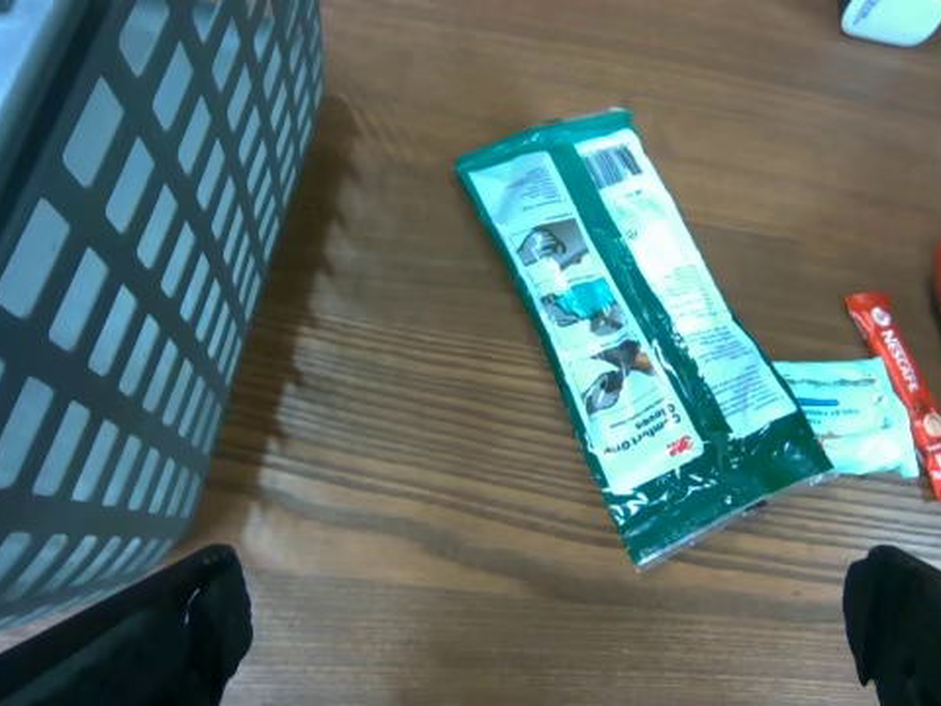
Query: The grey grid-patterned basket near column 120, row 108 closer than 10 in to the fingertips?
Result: Yes
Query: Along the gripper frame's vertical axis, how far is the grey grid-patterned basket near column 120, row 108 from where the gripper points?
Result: Up 2.2 in
